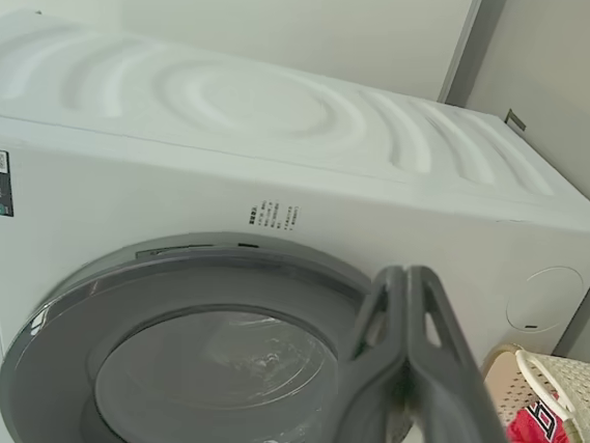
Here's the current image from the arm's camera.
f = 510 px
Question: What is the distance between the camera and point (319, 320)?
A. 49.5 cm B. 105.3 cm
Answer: A

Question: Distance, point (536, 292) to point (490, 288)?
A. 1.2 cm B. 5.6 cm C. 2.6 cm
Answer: B

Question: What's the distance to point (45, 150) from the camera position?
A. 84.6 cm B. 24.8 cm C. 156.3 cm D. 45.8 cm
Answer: D

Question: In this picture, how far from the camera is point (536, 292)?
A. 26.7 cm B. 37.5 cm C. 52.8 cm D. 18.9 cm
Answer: C

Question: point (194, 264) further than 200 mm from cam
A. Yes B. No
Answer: A

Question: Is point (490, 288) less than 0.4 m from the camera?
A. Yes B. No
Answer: B

